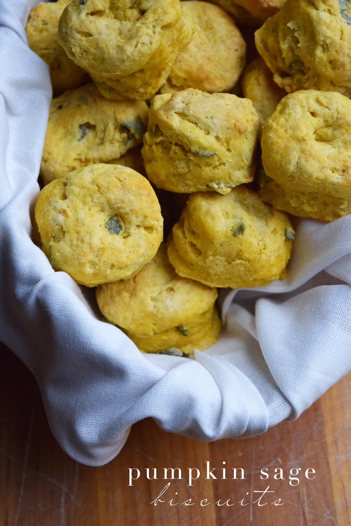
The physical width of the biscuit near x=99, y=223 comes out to 6 centimetres.
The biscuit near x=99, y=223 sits 30 centimetres from the camera.
